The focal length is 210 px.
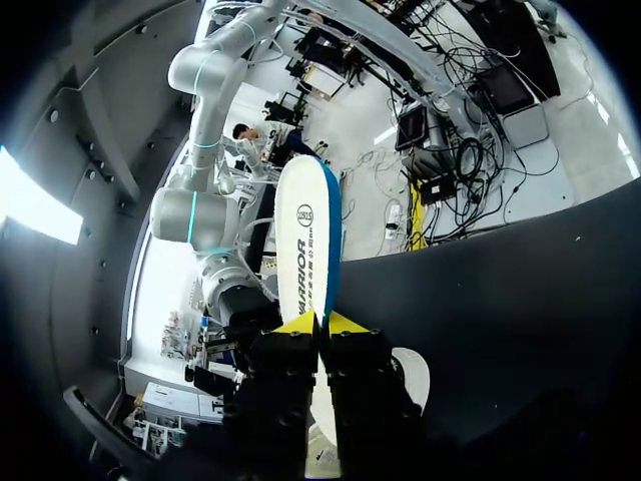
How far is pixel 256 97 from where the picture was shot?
14.734ft

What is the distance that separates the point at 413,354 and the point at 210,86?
570 mm

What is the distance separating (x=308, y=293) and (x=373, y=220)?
1453 millimetres

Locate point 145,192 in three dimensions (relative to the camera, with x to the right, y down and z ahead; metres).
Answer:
(-3.763, -0.919, 3.274)

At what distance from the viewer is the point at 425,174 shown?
3.228 ft

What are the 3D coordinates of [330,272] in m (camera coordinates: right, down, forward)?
(0.004, 0.018, 0.108)

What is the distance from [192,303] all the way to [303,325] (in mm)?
4567

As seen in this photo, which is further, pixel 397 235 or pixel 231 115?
pixel 231 115

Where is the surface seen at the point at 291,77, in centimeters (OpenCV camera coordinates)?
(-90.2, -466.2, 492.0)

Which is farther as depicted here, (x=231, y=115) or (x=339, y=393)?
(x=231, y=115)

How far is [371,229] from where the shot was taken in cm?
151.0

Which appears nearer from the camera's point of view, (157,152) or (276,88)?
(157,152)

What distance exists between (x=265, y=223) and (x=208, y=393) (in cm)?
301.2

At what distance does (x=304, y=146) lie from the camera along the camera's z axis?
106.25 inches

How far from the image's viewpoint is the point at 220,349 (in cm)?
18.8

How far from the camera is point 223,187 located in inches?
51.12

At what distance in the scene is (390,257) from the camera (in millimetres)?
281

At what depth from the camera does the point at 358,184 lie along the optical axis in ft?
6.04

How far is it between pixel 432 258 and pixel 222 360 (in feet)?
14.02

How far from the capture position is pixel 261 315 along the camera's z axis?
24.3cm

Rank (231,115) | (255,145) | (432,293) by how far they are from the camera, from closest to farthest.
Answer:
(432,293) < (255,145) < (231,115)

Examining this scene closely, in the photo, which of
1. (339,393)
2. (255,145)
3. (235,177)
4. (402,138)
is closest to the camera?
(339,393)

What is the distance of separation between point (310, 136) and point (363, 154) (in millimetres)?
2146
